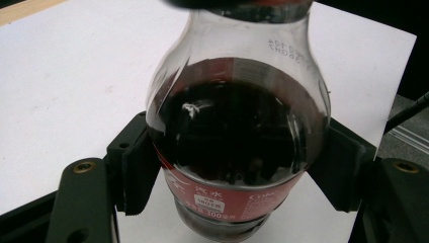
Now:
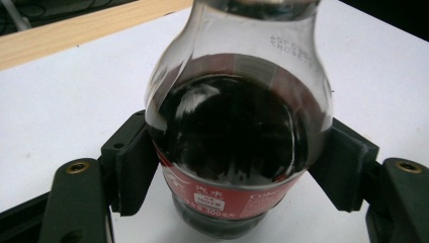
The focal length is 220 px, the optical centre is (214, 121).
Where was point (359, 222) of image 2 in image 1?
hidden
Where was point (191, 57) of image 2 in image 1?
moved
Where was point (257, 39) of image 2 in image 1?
moved
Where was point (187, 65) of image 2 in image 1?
moved
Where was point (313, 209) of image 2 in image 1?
hidden
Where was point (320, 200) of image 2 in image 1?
hidden
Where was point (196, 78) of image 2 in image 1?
moved
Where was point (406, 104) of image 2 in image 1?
hidden
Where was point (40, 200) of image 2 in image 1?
on the gripper
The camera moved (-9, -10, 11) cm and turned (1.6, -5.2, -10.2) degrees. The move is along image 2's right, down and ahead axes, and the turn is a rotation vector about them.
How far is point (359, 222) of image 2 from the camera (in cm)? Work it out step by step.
In image 1: hidden, so can't triangulate
Estimated depth ≈ 15.4 cm
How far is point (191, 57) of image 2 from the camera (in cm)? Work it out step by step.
In image 1: it moved, so can't triangulate
Estimated depth ≈ 6.5 cm
